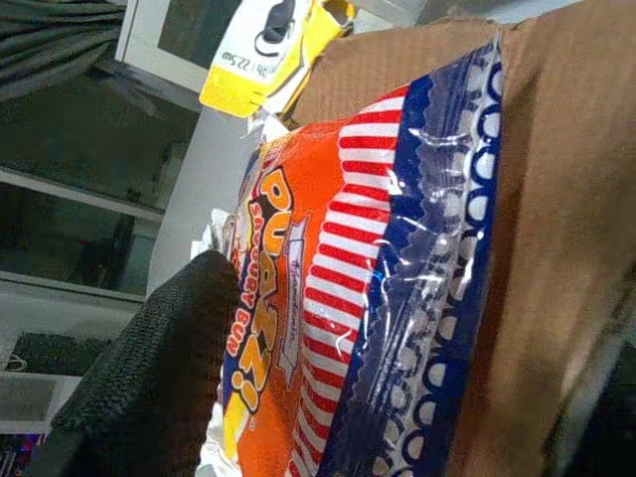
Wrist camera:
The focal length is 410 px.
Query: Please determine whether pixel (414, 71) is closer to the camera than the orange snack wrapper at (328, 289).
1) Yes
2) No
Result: 2
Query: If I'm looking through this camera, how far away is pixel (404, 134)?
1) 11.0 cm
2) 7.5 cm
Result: 2
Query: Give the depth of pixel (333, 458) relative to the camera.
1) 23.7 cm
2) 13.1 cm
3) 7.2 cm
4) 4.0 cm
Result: 3
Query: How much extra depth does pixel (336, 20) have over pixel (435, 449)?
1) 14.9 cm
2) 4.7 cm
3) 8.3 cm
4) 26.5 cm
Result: 1
